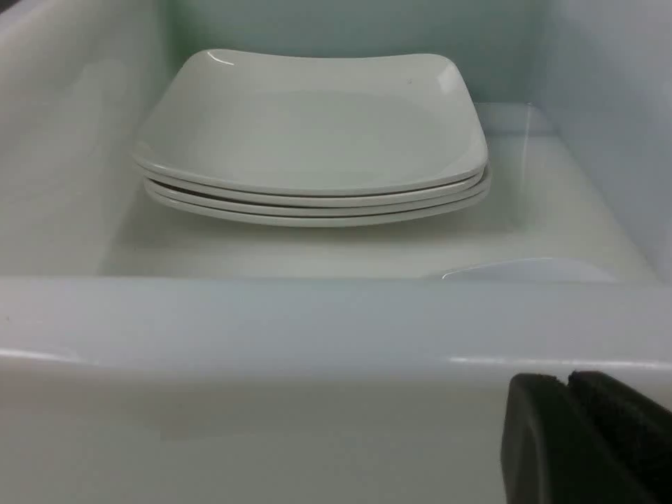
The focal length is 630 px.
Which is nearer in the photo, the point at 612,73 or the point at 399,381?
the point at 399,381

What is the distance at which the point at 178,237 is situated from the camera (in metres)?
0.411

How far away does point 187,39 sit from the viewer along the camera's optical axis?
0.565 m

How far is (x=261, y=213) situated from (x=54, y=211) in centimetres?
11.4

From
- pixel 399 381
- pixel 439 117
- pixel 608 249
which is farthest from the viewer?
pixel 439 117

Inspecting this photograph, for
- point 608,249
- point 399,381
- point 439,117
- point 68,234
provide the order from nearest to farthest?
point 399,381, point 68,234, point 608,249, point 439,117

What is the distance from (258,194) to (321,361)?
26.0cm

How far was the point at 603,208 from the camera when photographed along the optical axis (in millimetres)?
455

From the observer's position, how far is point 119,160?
1.381ft

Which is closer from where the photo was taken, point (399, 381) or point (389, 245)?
point (399, 381)

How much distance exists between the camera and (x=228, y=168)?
427 mm

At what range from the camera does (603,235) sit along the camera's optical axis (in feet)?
1.402

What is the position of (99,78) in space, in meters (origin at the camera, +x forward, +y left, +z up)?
(0.390, 0.147, 0.108)

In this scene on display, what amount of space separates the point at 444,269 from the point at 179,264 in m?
0.163

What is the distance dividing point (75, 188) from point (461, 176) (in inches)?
8.84

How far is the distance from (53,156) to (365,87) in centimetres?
28.9

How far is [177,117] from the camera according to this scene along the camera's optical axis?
0.465m

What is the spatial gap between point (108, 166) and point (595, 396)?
14.26 inches

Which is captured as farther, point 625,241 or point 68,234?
point 625,241

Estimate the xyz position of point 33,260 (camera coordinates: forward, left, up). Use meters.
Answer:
(0.311, 0.151, -0.004)

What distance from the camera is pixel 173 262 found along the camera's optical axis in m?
0.390

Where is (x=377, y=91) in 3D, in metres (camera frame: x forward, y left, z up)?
(0.537, -0.035, 0.135)

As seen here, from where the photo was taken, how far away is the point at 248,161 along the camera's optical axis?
0.439 metres
